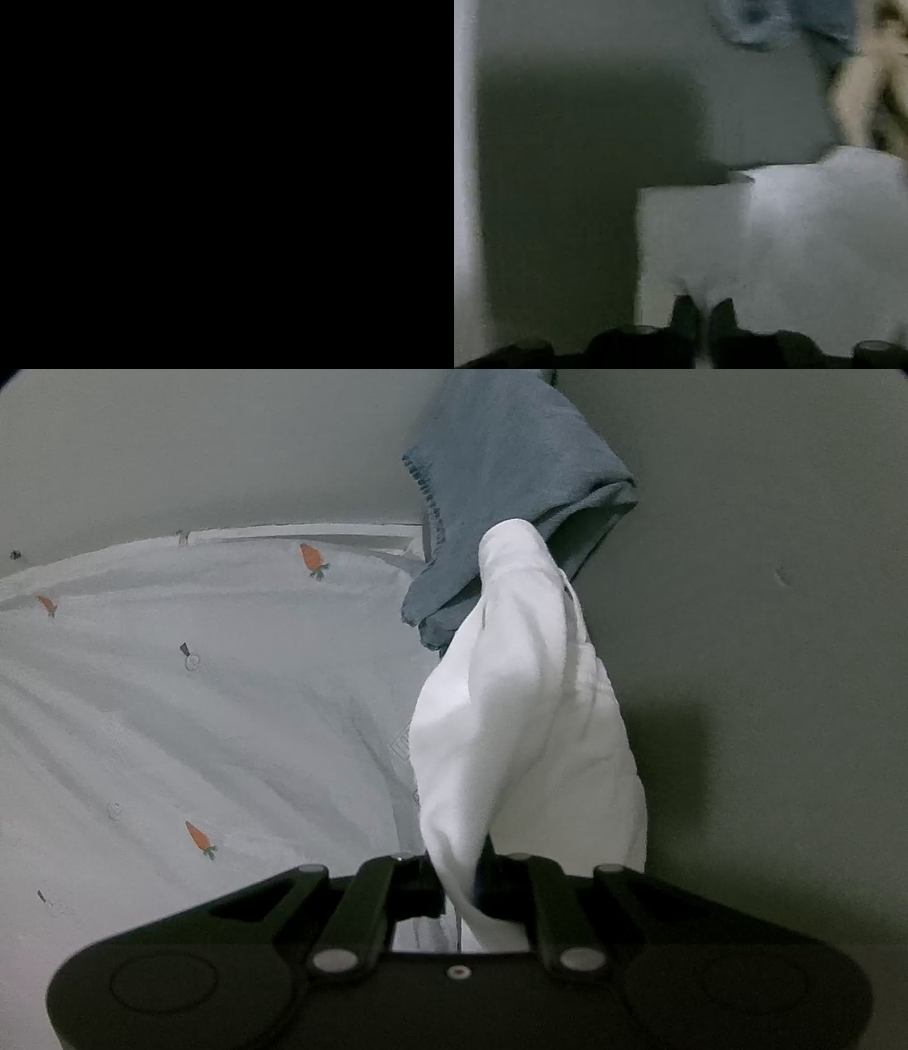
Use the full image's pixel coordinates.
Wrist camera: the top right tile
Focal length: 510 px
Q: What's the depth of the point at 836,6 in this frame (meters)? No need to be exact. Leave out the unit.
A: 0.34
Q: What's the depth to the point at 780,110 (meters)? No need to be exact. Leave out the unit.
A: 0.32
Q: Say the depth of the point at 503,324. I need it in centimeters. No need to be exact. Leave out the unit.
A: 17
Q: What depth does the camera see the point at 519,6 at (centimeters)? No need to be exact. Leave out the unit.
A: 18
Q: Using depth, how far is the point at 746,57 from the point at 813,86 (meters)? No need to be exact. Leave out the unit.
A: 0.10
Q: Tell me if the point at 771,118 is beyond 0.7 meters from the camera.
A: no
